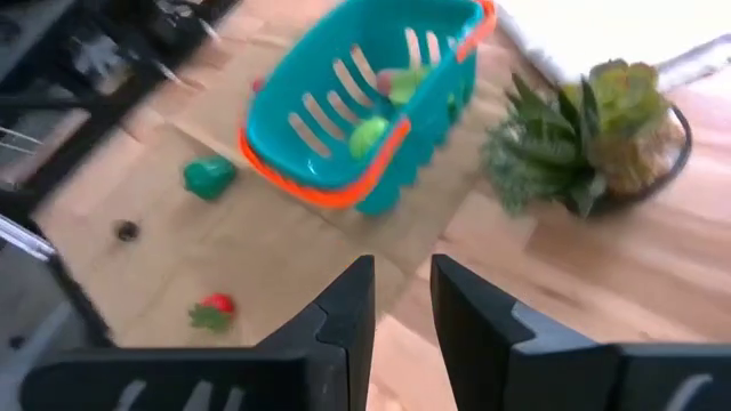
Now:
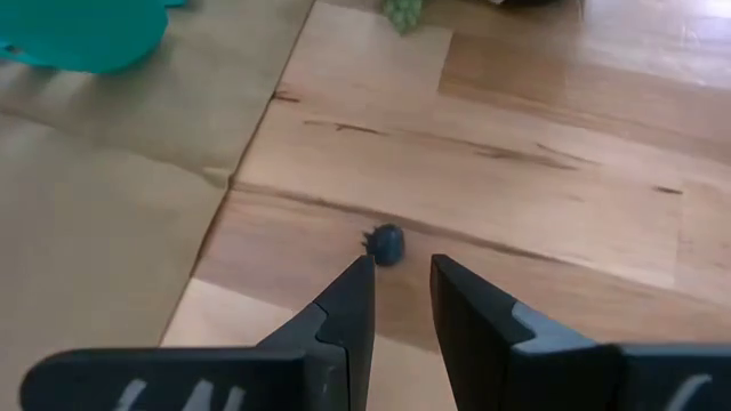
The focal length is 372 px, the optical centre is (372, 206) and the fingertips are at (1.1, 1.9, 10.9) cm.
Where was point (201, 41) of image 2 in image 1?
[412, 204]
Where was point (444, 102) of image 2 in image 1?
[525, 258]
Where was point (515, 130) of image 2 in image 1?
[561, 282]
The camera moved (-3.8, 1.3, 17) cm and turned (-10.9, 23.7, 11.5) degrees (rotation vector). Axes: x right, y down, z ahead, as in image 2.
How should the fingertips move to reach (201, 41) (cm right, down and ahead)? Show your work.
Match in image 1: (412, 204)
Lens distortion: small
Corrected for the turn = (412, 204) rotated by (10.9, -23.7, -11.5) degrees = (245, 138)
Disparity in y = 138 - 41 = 97 px
Pixels from centre = 138 - 206 = -68 px
Depth = (focal length * move down - pixels from centre * move ahead) / disparity = (372 * 1.3 - (-68) * 17) / 97 = (483.6 - (-1156)) / 97 = 1639.6 / 97 = 16.9 cm
Right of the camera = (x - centre x) * depth / focal length = (201 - 372) * 16.9 / 372 = -7.8 cm
Down from the camera = (y - centre y) * depth / focal length = (41 - 206) * 16.9 / 372 = -7.5 cm
Offset = (right, down, depth) - fingertips = (-7.8, -7.5, 16.9) - (1.1, 1.9, 10.9) = (-8.9, -9.4, 6.0) cm
If I closed now, would that point be between the fingertips? no
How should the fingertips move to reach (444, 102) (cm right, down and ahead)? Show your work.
Match in image 1: (525, 258)
Lens distortion: small
Corrected for the turn = (525, 258) rotated by (10.9, -23.7, -11.5) degrees = (363, 171)
Disparity in x = 363 - 444 = -81 px
Pixels from centre = 363 - 372 = -9 px
Depth = (focal length * move right - pixels from centre * move ahead) / disparity = (372 * (-3.8) - (-9) * 17) / (-81) = (-1413.6 - (-153)) / (-81) = -1260.6 / (-81) = 15.6 cm
Right of the camera = (x - centre x) * depth / focal length = (444 - 372) * 15.6 / 372 = 3.0 cm
Down from the camera = (y - centre y) * depth / focal length = (102 - 206) * 15.6 / 372 = -4.4 cm
Offset = (right, down, depth) - fingertips = (3.0, -4.4, 15.6) - (1.1, 1.9, 10.9) = (1.9, -6.3, 4.7) cm
If I closed now, would that point be between the fingertips? no
